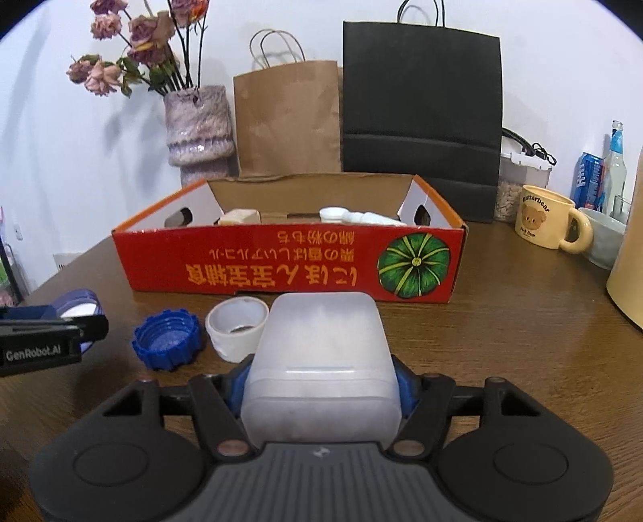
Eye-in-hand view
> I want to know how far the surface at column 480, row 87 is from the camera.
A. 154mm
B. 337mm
B
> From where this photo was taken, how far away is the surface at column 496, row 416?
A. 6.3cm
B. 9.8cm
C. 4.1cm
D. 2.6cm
A
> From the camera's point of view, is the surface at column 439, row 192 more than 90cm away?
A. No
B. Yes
A
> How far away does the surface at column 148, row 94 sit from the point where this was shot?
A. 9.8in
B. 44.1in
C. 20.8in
C
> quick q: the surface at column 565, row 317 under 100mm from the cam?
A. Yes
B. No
B
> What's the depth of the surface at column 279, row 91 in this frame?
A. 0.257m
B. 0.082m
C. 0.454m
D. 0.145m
C
